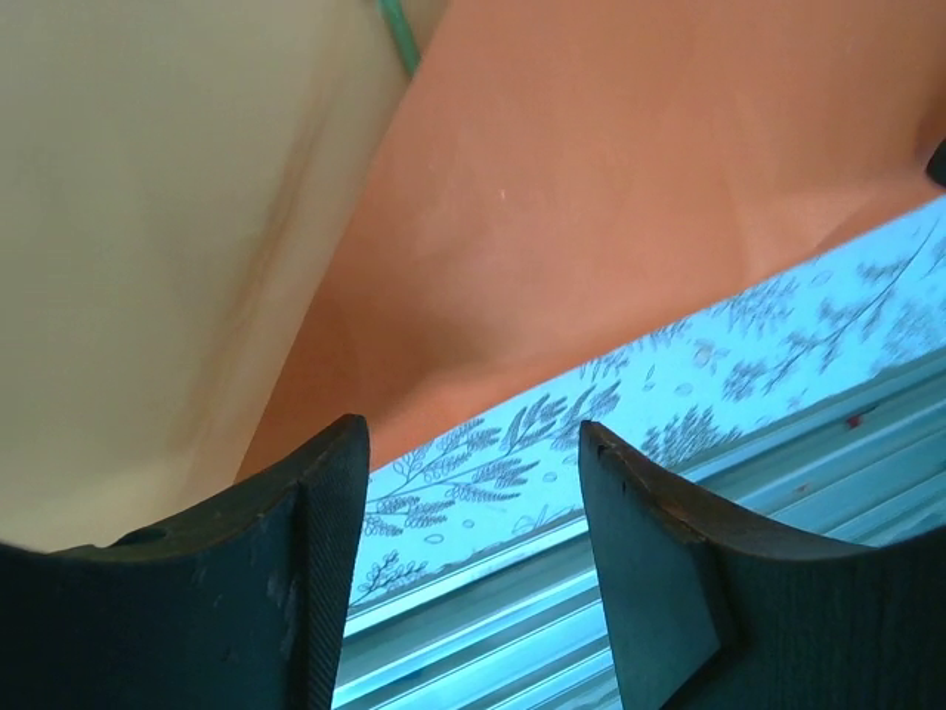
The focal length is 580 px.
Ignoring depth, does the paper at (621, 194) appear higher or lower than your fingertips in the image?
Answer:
In the image, the paper at (621, 194) appears higher than the fingertips.
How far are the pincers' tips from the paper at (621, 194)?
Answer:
0.10 m away.
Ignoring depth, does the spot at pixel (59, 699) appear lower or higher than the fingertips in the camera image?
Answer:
In the camera image, the spot at pixel (59, 699) appears lower than the fingertips.
